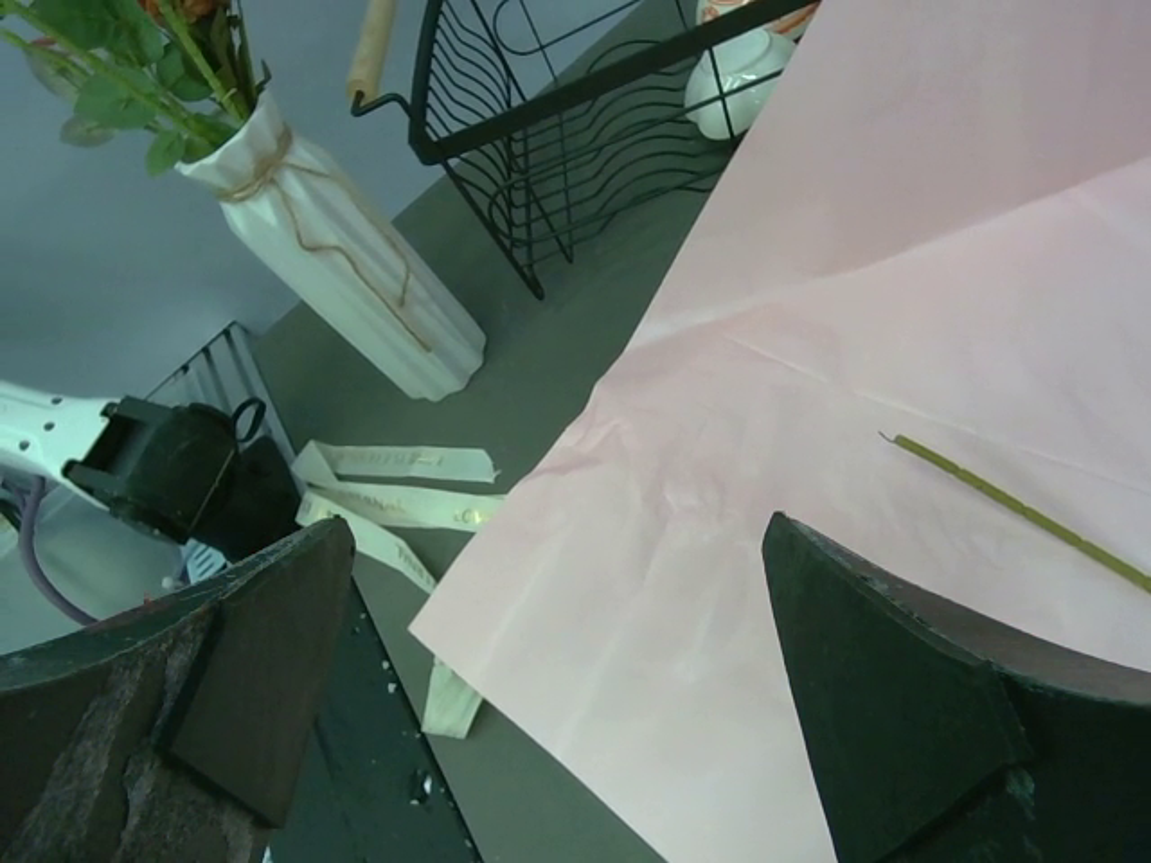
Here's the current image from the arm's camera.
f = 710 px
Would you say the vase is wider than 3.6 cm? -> Yes.
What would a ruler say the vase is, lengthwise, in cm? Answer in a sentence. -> Judging from the image, the vase is about 23.1 cm long.
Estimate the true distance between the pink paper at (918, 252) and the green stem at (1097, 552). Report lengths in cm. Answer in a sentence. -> As the crow flies, the pink paper at (918, 252) to the green stem at (1097, 552) is 20.9 cm.
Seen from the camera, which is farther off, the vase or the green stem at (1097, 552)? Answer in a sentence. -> Given the vase and the green stem at (1097, 552), the farther one from the lens is the vase.
